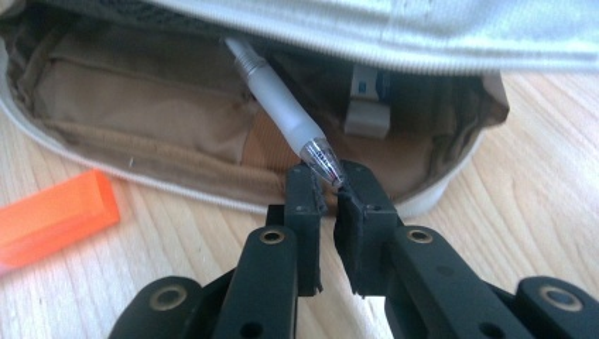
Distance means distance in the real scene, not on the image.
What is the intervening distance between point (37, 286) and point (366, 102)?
0.493 feet

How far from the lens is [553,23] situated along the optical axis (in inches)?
2.62

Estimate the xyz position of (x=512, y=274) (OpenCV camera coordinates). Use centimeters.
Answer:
(8.1, 4.0, 11.6)

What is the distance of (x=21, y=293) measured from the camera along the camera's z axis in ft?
0.385

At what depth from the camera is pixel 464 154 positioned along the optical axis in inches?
4.74

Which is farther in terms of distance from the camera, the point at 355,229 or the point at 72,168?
the point at 72,168

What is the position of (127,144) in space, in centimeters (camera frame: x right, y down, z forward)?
(-7.6, -1.1, 13.6)

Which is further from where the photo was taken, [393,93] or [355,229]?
[393,93]

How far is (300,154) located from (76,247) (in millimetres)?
101

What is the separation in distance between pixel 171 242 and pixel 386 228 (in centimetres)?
9.0

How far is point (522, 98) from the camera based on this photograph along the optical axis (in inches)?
5.89

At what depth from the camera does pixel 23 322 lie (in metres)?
0.113

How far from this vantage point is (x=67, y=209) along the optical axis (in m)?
0.117

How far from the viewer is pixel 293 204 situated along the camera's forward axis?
7.8cm

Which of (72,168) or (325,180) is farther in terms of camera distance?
(72,168)

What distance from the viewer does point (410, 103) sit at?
137 mm

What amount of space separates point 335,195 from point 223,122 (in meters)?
0.070

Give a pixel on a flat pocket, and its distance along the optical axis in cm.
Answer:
[141, 106], 14.5 cm
